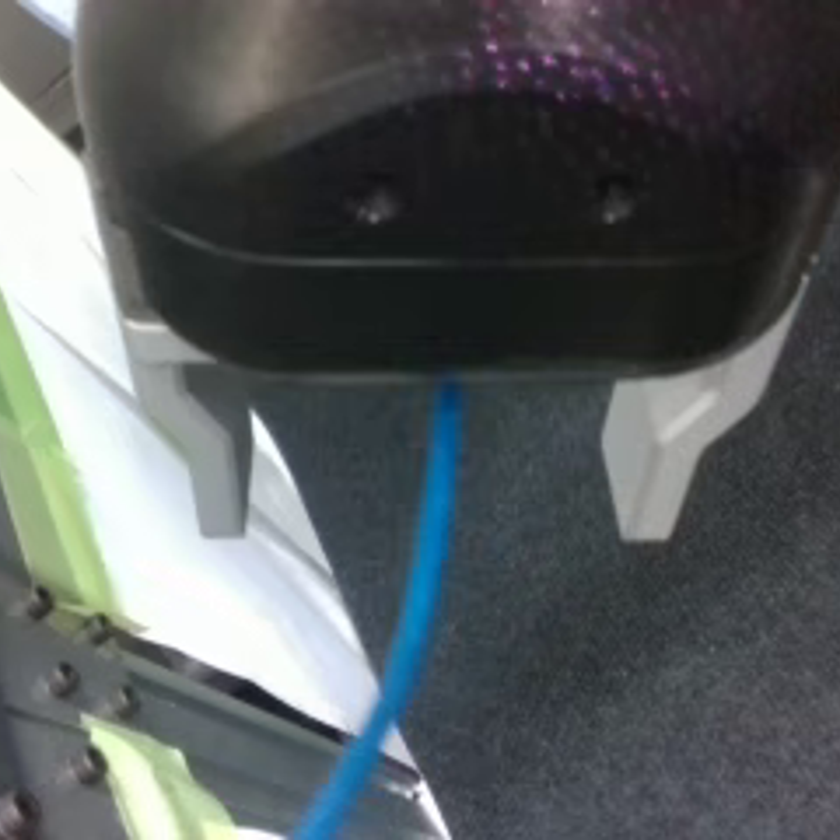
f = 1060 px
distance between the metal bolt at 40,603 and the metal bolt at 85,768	0.058 meters
